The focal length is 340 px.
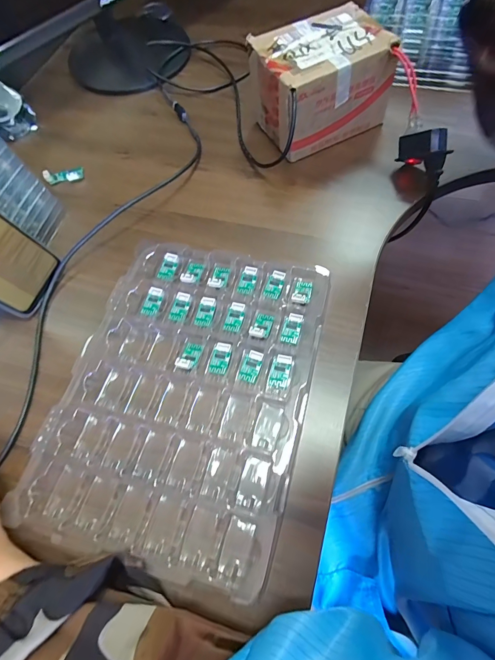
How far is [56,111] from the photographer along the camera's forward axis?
1.744 feet

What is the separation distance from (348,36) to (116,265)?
367 millimetres

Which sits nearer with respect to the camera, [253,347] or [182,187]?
[253,347]

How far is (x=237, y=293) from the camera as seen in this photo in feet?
1.14

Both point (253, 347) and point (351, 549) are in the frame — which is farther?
point (351, 549)

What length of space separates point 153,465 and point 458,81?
60.6 cm

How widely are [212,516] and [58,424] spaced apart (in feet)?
0.49

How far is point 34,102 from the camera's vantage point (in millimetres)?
545

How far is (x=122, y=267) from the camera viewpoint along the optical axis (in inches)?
15.44

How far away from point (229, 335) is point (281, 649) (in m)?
0.23

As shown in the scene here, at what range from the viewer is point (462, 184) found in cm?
38.9

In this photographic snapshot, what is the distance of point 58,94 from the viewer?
54.9 cm

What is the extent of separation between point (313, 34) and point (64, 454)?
1.641ft

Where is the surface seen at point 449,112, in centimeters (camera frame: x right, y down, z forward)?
(27.6, -29.4, 42.5)

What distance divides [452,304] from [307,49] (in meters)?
1.02

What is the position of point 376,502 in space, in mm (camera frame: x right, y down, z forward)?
(146, 191, 361)

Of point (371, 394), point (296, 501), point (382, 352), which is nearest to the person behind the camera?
point (296, 501)

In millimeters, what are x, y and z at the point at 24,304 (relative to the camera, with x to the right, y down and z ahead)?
(-223, -26, 368)

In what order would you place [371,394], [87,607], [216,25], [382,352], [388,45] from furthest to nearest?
[382,352], [216,25], [371,394], [388,45], [87,607]

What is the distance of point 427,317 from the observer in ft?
3.53

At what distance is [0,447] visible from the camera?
321 mm

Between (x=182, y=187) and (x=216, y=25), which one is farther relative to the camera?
(x=216, y=25)

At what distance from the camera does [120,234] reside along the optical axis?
1.347 feet
